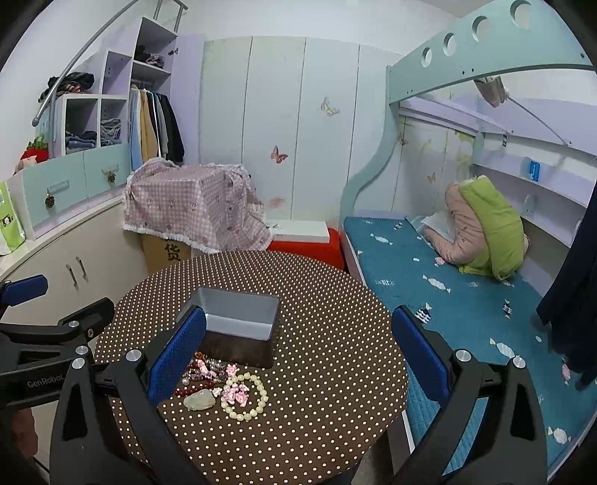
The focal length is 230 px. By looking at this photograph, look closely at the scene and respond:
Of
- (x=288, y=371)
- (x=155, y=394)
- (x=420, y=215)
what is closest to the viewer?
(x=155, y=394)

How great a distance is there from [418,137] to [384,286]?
1235 millimetres

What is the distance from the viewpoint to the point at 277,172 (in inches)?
64.26

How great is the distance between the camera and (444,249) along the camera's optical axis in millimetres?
1183

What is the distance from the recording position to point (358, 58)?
1231 millimetres

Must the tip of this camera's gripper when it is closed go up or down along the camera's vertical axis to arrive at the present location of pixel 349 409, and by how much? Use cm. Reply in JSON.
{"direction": "down", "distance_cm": 18.0}

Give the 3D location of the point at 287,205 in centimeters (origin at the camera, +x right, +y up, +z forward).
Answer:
(-7.9, 28.7, 173.6)

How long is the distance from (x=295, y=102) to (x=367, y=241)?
3.528ft

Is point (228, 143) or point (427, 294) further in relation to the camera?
point (228, 143)

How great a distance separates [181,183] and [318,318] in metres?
0.903

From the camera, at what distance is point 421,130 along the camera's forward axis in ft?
4.679

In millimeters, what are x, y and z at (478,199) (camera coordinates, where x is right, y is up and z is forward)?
(1054, 252, 1018)

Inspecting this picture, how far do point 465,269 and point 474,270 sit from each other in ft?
0.211

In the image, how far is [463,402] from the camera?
0.042 metres

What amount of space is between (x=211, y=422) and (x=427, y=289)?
3.357 feet

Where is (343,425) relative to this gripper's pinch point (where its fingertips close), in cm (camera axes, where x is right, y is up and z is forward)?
(5.6, -19.0, 8.5)

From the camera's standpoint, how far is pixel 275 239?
1.514 meters

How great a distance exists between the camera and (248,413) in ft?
0.739

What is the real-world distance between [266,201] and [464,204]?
137.9 cm

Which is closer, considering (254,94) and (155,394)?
(155,394)

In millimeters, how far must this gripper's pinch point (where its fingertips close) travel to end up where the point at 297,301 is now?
327

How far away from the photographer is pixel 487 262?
0.958 m

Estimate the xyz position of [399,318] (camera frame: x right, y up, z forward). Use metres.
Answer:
(0.049, -0.037, 0.099)

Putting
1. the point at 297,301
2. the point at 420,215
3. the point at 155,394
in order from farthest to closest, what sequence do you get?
the point at 420,215 → the point at 297,301 → the point at 155,394

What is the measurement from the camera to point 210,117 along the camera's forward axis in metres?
1.440

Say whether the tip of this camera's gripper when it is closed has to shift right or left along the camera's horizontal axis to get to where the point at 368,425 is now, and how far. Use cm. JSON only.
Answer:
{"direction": "right", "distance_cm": 8.7}

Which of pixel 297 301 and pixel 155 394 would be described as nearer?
pixel 155 394
